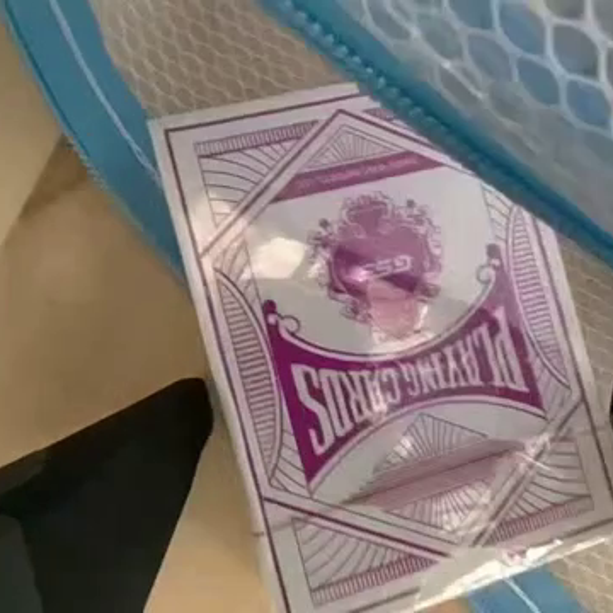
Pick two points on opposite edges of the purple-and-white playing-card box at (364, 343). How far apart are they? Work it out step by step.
Real size ~ 6.3 cm
Edges: (216, 383), (567, 289)
Size in pixels = sqrt((567 - 216)**2 + (383 - 289)**2) = 363 px
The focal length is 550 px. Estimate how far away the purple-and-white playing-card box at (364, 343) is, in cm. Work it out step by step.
Depth = focal length * real size / size in pixels = 550 * 6.3 / 363 = 9.5 cm
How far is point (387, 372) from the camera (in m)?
0.092
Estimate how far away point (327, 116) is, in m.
0.094
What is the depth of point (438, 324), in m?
0.094
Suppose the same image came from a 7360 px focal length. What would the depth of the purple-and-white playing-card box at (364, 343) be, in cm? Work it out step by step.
Depth = focal length * real size / size in pixels = 7360 * 6.3 / 363 = 127.7 cm
